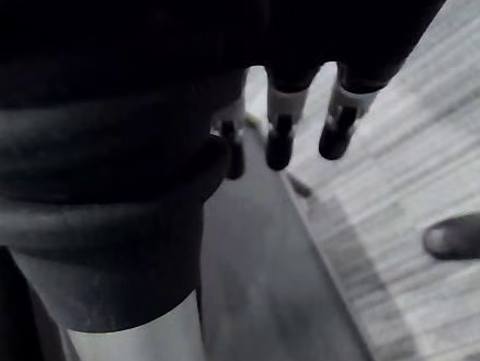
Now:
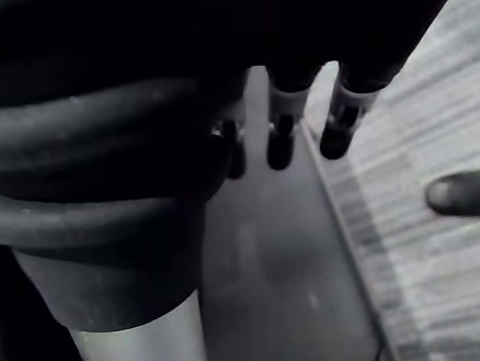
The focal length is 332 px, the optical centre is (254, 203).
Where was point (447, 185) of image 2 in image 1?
[443, 231]
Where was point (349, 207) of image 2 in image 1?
[350, 256]
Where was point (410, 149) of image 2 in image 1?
[402, 197]
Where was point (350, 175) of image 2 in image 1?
[346, 224]
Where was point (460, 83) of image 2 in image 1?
[441, 133]
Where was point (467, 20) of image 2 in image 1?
[439, 75]
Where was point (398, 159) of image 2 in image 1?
[392, 207]
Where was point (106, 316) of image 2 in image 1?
on the gripper
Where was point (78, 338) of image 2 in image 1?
on the gripper
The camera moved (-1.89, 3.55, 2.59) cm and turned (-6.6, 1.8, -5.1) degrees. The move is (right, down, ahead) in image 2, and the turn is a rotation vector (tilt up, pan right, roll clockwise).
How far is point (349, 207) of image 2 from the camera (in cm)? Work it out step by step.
In image 1: (350, 256)
Lens distortion: small
With the camera's turn undone = (350, 256) rotated by (6.6, -1.8, 5.1) degrees = (334, 225)
Disparity in y = 225 - 207 = 18 px
Pixels from centre = 225 - 203 = 22 px
Depth = (focal length · move down - pixels from centre · move ahead) / disparity = (332 · 3.55 - 22 · 2.59) / 18 = (1178.6 - 56.98) / 18 = 1121.62 / 18 = 62.3 cm
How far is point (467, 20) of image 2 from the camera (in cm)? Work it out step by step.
In image 1: (439, 75)
Lens distortion: small
With the camera's turn undone = (439, 75) rotated by (6.6, -1.8, 5.1) degrees = (447, 49)
Disparity in y = 49 - 20 = 29 px
Pixels from centre = 49 - 203 = -154 px
Depth = (focal length · move down - pixels from centre · move ahead) / disparity = (332 · 3.55 - (-154) · 2.59) / 29 = (1178.6 - (-398.86)) / 29 = 1577.46 / 29 = 54.4 cm
